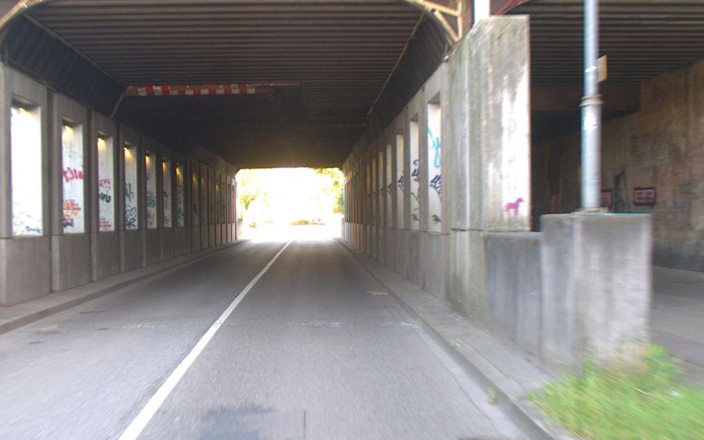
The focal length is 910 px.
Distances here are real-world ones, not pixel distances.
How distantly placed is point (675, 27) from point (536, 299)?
33.2ft

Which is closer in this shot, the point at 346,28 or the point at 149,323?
the point at 149,323

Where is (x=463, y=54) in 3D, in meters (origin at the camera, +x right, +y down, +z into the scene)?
(1.60, -2.26, 13.06)

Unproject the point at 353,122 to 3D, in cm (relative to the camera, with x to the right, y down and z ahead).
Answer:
(4, -350, 3420)

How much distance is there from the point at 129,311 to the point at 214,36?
537 cm

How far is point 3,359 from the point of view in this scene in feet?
33.7

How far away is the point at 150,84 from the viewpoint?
2302cm

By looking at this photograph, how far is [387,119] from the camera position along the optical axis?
27.3 meters

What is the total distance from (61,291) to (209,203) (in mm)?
26637

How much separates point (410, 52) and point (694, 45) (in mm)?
5918

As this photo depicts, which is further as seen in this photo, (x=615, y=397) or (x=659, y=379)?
(x=659, y=379)

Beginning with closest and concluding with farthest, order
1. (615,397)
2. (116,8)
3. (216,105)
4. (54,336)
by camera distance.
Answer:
(615,397), (54,336), (116,8), (216,105)

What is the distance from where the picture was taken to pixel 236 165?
179ft

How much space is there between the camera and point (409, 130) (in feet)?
66.6

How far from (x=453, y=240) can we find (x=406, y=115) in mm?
7549

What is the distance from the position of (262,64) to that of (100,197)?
4859mm

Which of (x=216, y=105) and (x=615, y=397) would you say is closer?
(x=615, y=397)

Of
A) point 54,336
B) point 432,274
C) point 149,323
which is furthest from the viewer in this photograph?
point 432,274

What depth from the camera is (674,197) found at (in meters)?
21.9

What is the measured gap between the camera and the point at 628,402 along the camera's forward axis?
21.5 ft

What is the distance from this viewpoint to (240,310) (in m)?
15.0

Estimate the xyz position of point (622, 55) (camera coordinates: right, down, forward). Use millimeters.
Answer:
(5944, -3444, 20197)

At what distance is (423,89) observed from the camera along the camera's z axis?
18055 millimetres
